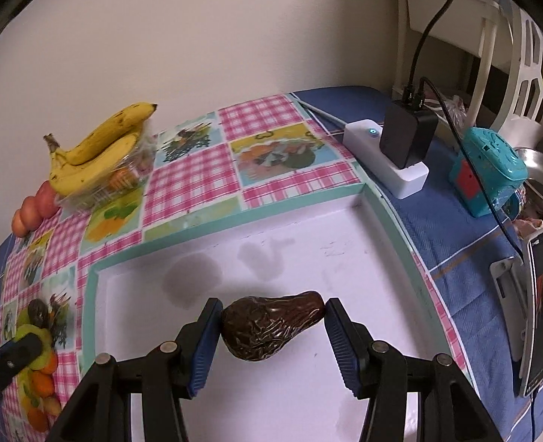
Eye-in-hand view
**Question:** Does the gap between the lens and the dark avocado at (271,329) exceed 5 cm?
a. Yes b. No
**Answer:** a

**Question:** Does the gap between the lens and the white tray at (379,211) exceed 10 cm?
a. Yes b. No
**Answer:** a

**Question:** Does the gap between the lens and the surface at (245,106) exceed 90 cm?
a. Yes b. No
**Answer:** b

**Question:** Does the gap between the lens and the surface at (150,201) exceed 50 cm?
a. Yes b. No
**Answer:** b

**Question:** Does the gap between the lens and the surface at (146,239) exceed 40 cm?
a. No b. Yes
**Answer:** a

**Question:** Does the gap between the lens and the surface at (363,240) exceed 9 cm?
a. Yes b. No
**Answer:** a

